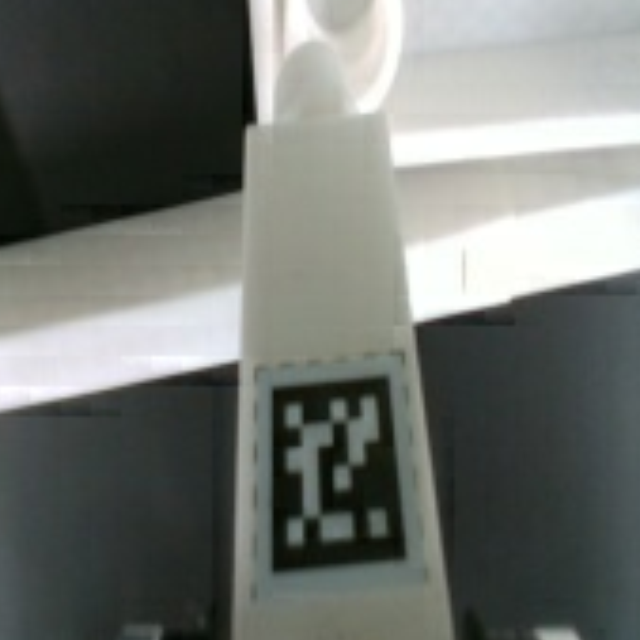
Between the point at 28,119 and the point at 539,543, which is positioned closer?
the point at 28,119

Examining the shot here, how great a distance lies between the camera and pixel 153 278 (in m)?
0.213

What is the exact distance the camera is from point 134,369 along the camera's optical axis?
21.6 cm

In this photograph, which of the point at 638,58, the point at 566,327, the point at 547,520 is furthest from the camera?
the point at 547,520

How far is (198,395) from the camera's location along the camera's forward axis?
10.63 inches

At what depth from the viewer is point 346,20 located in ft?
0.619

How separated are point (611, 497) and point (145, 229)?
0.779 feet

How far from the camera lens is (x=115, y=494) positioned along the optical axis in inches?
11.66

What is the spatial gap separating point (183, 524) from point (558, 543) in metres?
0.197

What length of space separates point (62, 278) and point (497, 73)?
0.158 m

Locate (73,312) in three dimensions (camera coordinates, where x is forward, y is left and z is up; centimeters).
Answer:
(21.1, 8.7, 0.1)

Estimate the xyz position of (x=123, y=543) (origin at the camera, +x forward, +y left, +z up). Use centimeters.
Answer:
(31.2, 10.4, -6.6)

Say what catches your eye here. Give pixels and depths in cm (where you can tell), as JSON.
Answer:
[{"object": "leg", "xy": [342, 388]}, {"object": "open socket", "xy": [342, 1], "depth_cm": 18.8}]

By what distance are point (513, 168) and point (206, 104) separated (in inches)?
4.15

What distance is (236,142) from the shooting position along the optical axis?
217mm

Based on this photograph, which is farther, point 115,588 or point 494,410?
point 115,588

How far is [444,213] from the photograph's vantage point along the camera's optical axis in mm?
200

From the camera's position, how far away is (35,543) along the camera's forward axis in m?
0.310
